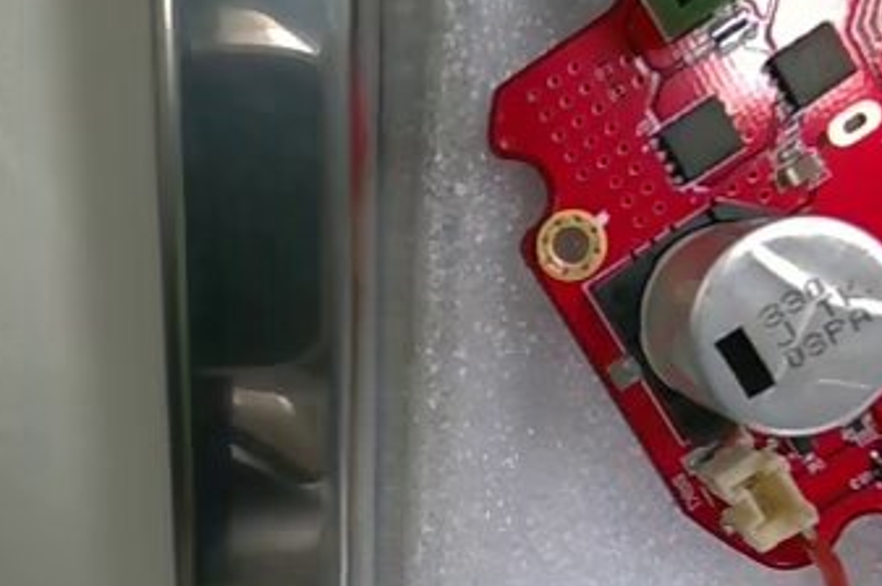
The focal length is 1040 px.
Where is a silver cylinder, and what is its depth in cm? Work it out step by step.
Location: (799, 323)
Endpoints: (776, 221), (776, 432)
Size in pixels = 432 - 221 = 211 px
True size ≈ 1.6 cm
Depth = focal length * true size / size in pixels = 1040 * 1.6 / 211 = 7.9 cm
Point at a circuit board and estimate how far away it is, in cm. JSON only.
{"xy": [833, 77], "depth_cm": 8.5}
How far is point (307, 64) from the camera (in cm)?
6.6
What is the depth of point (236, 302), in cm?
7.0
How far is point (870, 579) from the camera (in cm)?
10.7
